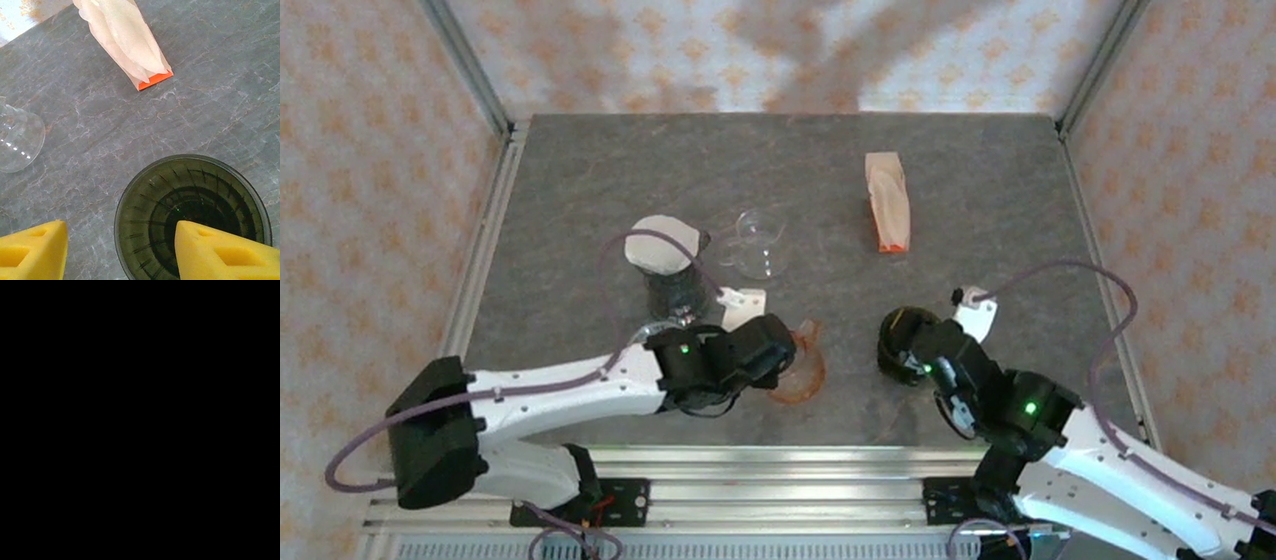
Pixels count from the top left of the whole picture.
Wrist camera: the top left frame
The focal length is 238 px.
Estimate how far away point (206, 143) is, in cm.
26.7
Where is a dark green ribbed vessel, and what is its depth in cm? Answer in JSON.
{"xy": [209, 182], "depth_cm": 18.5}
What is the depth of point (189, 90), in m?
0.306
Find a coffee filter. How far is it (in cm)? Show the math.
Position in the image: (127, 36)
Edges: (104, 48), (146, 24)
Apparent size = √((146 − 104)² + (48 − 24)²) = 48 px
Physical size ≈ 6.0 cm
Distance from the camera = focal length × physical size / apparent size = 238 × 6.0 / 48 = 29.8 cm
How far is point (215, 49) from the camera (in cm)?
31.6
